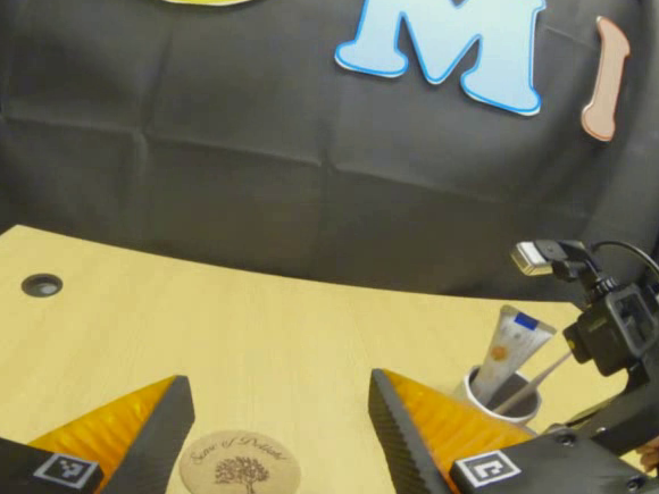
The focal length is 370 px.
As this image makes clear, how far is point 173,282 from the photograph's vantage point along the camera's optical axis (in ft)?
1.663

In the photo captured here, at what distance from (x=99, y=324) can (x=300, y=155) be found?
17.92 inches

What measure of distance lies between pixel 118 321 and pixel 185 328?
0.084m

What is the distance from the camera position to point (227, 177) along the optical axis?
0.621 m

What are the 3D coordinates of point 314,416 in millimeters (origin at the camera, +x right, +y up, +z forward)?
(-10, -197, 336)

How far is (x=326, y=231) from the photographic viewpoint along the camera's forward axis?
688mm

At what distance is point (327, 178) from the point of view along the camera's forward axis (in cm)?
65.0

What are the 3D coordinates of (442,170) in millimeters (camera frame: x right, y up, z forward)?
(219, 160, 659)

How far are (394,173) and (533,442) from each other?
0.620m

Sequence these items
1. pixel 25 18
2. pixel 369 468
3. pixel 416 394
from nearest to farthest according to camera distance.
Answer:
pixel 416 394
pixel 369 468
pixel 25 18

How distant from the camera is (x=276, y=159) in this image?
24.59 inches

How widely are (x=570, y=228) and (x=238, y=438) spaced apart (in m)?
0.867

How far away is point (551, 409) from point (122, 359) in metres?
0.543

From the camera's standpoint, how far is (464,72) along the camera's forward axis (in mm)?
589

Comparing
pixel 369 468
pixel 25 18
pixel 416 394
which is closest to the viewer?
pixel 416 394

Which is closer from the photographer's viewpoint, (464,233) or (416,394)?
(416,394)

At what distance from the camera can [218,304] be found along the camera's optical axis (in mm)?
487

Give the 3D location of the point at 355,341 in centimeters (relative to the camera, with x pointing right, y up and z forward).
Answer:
(3.8, -14.8, 48.9)

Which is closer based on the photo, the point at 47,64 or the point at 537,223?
the point at 47,64

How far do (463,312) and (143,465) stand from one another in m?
0.653

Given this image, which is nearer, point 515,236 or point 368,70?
point 368,70

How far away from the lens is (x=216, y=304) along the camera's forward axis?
48.5 cm

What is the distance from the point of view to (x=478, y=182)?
67.7 centimetres
